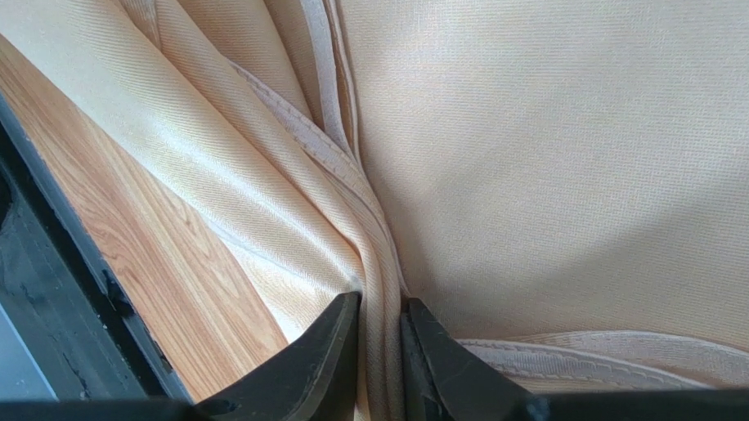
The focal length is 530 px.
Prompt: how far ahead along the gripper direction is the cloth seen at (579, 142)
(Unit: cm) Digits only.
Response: 0.6

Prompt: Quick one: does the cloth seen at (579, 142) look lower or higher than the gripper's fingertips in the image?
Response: higher

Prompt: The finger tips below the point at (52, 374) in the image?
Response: no

